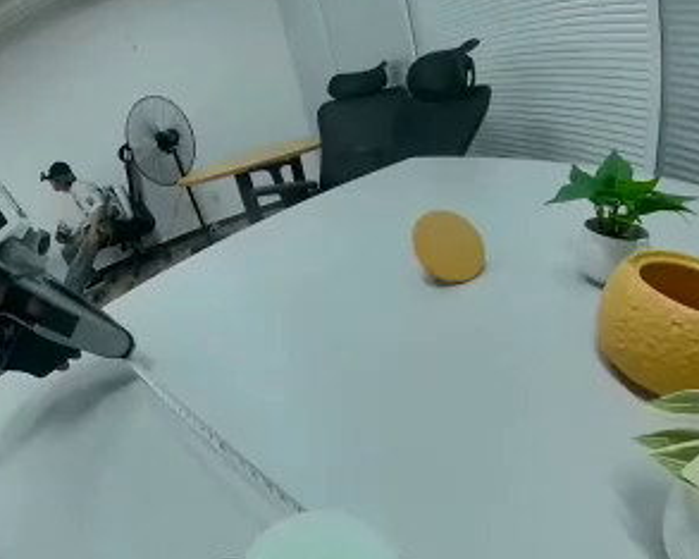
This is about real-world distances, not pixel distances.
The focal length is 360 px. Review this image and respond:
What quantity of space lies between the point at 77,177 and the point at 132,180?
55.4cm

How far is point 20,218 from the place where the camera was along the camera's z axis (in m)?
0.213

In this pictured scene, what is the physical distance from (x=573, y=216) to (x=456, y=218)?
0.198 metres

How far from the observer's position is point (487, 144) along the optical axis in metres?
1.395

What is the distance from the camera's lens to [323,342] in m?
0.273

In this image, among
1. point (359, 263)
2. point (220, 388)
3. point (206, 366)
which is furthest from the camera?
point (359, 263)

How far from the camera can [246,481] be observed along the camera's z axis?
0.166 metres

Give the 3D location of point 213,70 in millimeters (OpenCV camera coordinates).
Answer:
(-1262, -2113, 3388)

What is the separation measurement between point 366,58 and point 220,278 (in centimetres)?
215.9

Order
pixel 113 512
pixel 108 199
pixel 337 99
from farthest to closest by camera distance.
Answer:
pixel 108 199, pixel 337 99, pixel 113 512

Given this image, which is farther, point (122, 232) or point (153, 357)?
point (122, 232)

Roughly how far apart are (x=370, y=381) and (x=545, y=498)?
12.3 cm

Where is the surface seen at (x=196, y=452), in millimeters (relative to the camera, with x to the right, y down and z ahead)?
(-94, 102, 189)

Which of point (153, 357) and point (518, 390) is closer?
point (518, 390)

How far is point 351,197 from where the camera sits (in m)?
0.682

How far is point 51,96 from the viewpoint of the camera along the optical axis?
2830 mm

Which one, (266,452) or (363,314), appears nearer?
(266,452)

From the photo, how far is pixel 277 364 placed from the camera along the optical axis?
0.848ft

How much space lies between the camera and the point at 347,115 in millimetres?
1899

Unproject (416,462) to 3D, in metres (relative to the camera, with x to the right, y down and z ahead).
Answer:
(0.035, 0.088, 0.162)

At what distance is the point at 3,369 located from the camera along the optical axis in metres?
0.236

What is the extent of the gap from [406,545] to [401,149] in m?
1.340

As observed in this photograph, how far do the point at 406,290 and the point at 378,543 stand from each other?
0.810 feet
